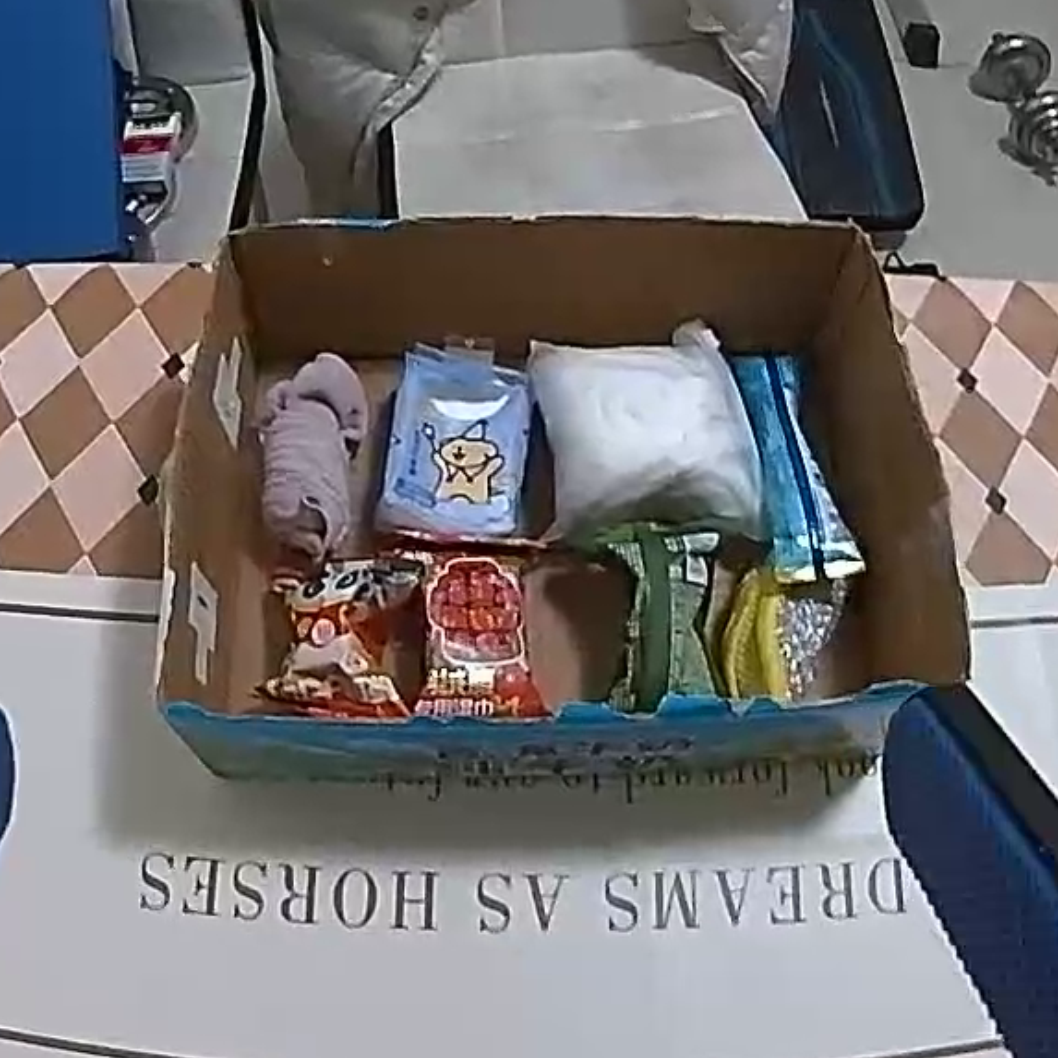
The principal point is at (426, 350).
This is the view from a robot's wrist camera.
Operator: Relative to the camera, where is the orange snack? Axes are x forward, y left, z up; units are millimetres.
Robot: (470, 43, -115)
